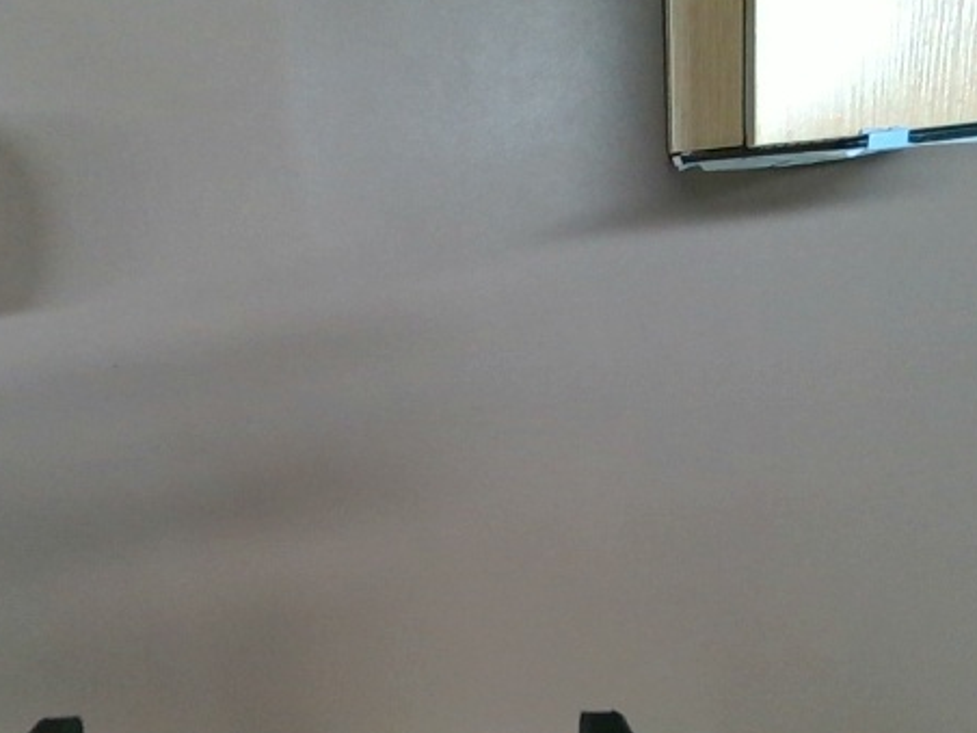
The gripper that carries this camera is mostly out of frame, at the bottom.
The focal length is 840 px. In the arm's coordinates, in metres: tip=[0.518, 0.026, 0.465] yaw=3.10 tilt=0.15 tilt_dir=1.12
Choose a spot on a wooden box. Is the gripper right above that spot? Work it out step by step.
Wooden box: pixel (872, 20)
Spot straight below the gripper: (421, 322)
Gap right in the image ≈ 0.230 m
Gap up in the image ≈ 0.169 m
Image right, in the arm's axes = (cos(yaw), sin(yaw)) = (cos(3.10), sin(3.10)) = (-0.999, 0.042)
Image up, in the arm's axes = (-sin(yaw), cos(yaw)) = (-0.042, -0.999)
Move = gap right × image right + gap up × image up = 0.230 × (-0.999, 0.042) + 0.169 × (-0.042, -0.999) = (-0.237, -0.159) m
Target = tip + move = (0.518, 0.026) + (-0.237, -0.159) = (0.281, -0.133) m
Length of the move = √((-0.237)² + (-0.159)²) = 0.285 m
Lined up (within 0.02 m)? 0.285 ≥ 0.02, so no
